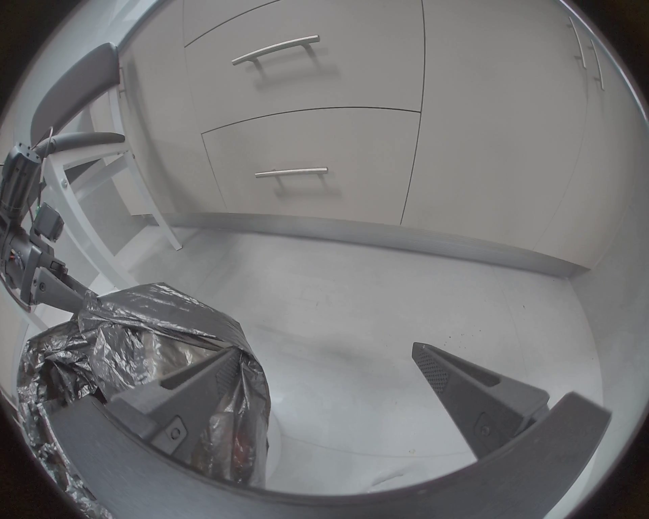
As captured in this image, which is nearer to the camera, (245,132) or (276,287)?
(245,132)

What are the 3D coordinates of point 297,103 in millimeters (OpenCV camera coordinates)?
(-47, -271, 240)

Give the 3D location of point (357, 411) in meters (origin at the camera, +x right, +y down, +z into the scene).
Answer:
(0.051, 0.237, 0.219)

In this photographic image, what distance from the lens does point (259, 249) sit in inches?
20.13

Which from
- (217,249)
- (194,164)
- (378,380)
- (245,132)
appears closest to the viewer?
(378,380)

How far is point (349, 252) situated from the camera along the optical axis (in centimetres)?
47.9

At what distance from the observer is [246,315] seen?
351mm

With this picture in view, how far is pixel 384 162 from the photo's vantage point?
281 mm

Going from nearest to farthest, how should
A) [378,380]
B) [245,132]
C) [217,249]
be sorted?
[378,380]
[245,132]
[217,249]

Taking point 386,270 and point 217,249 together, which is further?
point 217,249

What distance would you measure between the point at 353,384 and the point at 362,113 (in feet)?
1.459

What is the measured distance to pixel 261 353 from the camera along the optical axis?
292 mm

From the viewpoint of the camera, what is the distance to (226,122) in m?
0.279

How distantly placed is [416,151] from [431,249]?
11.43 inches

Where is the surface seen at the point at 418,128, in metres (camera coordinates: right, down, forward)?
(0.153, -0.216, 0.224)

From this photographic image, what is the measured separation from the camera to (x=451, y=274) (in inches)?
15.75

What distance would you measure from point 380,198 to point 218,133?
385 mm

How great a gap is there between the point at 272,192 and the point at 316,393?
414mm

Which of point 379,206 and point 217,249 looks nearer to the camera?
point 379,206

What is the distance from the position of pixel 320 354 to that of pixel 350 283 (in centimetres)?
17.3

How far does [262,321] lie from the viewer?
34.1cm

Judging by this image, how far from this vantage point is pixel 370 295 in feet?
1.231

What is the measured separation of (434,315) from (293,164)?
42.9 cm
